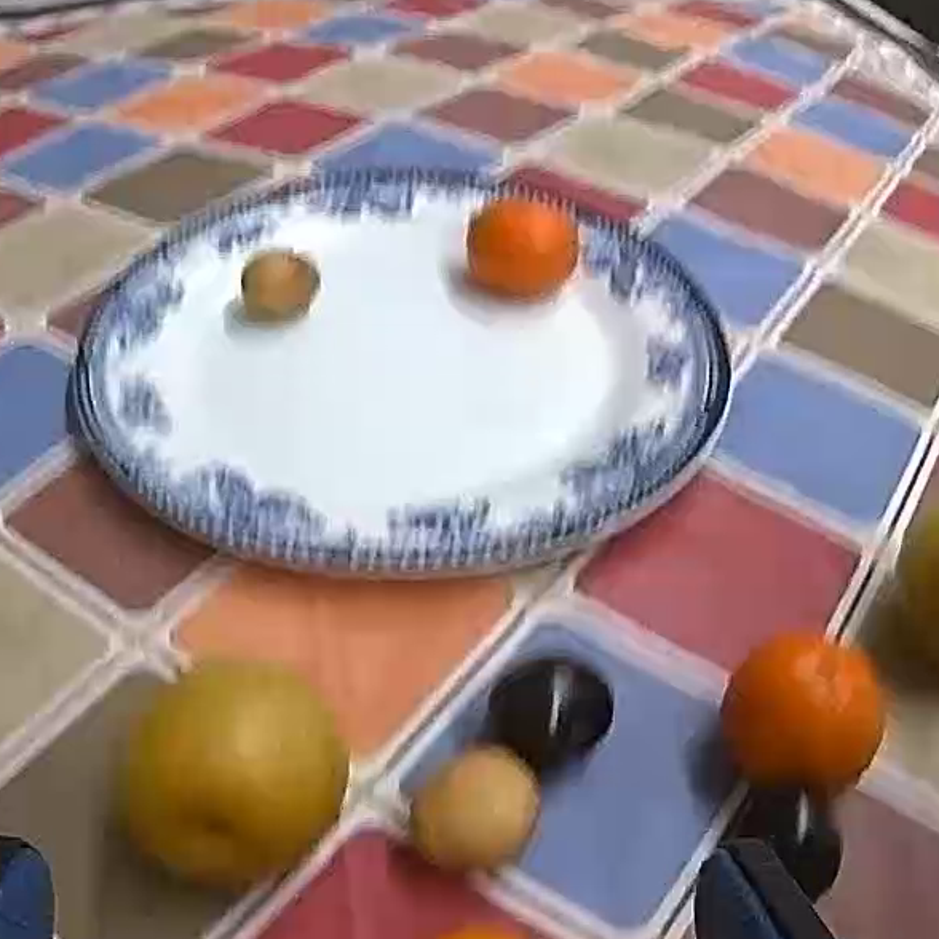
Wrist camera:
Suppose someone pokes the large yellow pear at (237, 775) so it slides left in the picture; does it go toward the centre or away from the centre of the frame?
away from the centre
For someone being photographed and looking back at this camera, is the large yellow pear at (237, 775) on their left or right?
right
